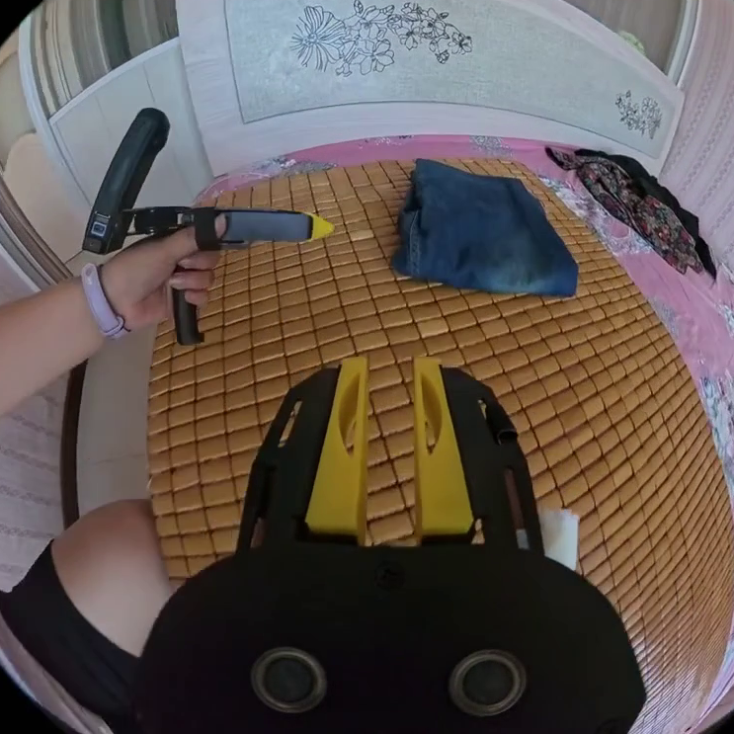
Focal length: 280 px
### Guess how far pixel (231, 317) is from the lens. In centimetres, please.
37 centimetres

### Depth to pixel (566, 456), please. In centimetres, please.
27 centimetres

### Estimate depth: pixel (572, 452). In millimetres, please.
271 millimetres

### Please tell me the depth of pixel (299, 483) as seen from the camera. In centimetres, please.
7 centimetres

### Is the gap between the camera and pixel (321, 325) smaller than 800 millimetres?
yep

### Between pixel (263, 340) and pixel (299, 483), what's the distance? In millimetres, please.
312 millimetres

